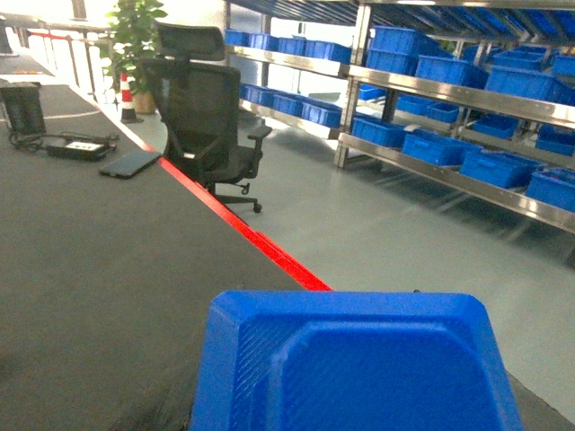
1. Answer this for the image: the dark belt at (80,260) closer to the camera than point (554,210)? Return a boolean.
True
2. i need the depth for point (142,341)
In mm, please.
445 mm.
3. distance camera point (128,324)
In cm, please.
46.6 cm.
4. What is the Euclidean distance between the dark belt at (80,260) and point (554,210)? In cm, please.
247.7 cm.
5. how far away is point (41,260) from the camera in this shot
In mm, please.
564 mm.
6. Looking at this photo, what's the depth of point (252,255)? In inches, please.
25.2 in.
